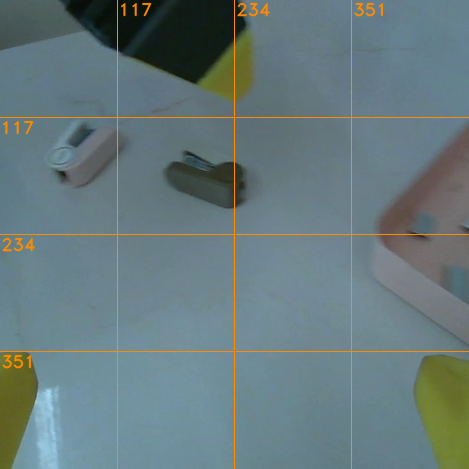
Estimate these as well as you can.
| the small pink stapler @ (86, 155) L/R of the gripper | Left. |
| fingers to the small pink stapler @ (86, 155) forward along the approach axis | 0.245m. |
